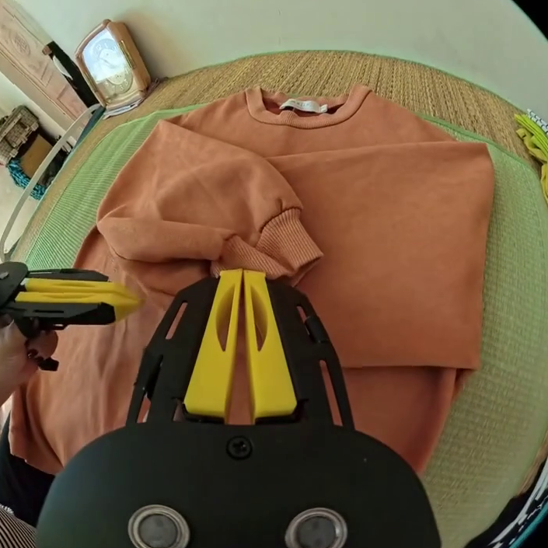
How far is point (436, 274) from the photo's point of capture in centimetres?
15.0

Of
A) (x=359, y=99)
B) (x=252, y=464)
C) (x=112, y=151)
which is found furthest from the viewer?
(x=112, y=151)

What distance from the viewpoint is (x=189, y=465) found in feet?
0.120

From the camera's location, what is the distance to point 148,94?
54.5 centimetres

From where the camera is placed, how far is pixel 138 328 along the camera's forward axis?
0.724 ft

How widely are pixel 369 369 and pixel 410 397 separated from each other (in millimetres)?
42

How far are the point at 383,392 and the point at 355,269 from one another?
10.3cm

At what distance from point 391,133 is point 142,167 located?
0.383m

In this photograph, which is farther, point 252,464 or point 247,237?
point 247,237

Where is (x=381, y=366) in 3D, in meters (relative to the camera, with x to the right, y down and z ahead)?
(0.087, 0.071, 0.154)

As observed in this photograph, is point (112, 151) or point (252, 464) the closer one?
point (252, 464)

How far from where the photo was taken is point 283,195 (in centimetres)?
19.4

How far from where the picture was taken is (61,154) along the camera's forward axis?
1.166 meters

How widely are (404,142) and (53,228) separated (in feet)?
2.696

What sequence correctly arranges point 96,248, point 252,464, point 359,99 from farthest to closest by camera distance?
point 96,248, point 359,99, point 252,464

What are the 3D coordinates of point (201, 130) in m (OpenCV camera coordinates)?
(-0.119, -0.254, 0.320)

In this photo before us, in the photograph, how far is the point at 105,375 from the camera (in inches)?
7.99

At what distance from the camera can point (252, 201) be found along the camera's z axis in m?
0.200

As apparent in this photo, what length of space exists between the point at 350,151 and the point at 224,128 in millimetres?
211

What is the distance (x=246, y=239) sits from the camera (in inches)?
7.47

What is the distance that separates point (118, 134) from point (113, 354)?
2.198 feet

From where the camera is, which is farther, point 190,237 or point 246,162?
point 246,162

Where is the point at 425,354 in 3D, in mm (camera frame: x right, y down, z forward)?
(114, 58, 135)
